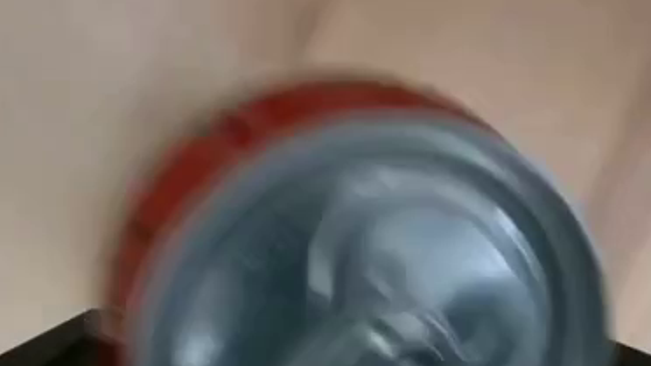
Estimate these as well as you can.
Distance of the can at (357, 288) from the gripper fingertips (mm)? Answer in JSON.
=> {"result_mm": 34}
